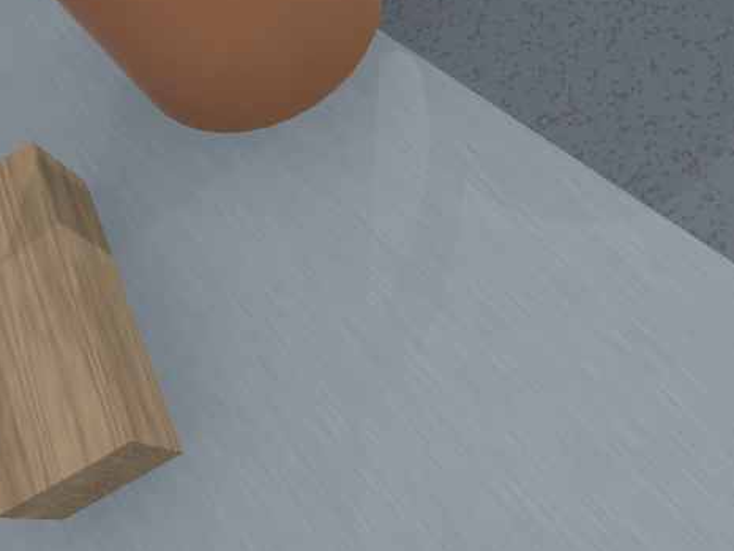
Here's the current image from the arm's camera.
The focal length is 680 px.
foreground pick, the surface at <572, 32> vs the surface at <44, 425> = the surface at <44, 425>
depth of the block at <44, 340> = 18 cm
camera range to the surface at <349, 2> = 20 cm
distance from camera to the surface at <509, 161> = 20 cm
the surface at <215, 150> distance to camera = 22 cm
